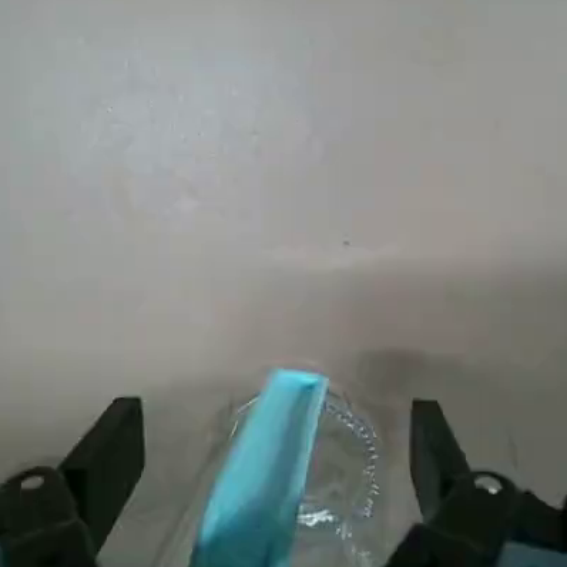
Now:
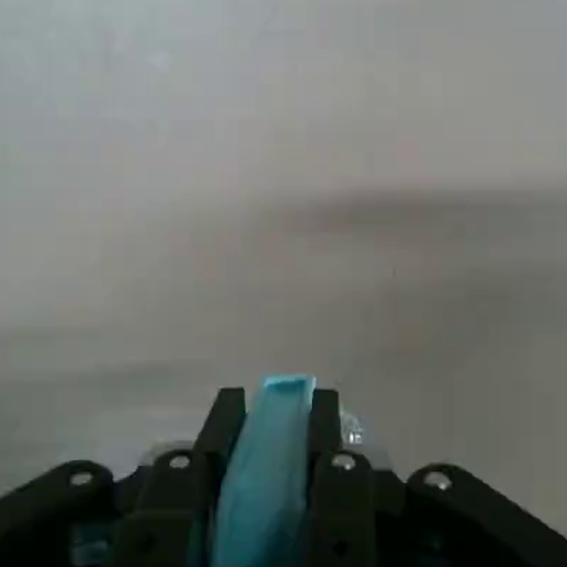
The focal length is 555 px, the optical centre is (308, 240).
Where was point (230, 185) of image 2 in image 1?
[280, 350]
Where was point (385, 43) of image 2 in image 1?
[456, 153]
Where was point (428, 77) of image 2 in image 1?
[519, 187]
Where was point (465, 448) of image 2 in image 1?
out of view
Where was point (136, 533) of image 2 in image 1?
on the gripper
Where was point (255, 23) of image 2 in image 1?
[292, 151]
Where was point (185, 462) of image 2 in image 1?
on the gripper
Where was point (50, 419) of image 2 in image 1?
out of view
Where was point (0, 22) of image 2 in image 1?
[14, 189]
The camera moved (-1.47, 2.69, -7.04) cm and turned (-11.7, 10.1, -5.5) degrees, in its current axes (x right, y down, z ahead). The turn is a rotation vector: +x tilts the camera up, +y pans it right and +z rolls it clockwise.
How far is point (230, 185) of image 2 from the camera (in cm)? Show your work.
Same point in image 1: (280, 350)
Lens distortion: small
Without the rotation = (280, 350) rotated by (11.7, -10.1, 5.5) degrees = (176, 229)
Disparity in x = 176 - 230 = -54 px
Pixels from centre = 176 - 308 = -132 px
Depth = (focal length * move right - pixels from centre * move ahead) / disparity = (555 * (-1.47) - (-132) * (-7.04)) / (-54) = (-815.85 - 929.28) / (-54) = -1745.13 / (-54) = 32.3 cm
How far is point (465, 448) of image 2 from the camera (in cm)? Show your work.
Same point in image 1: out of view, so can't triangulate
Estimated depth ~ 38.5 cm
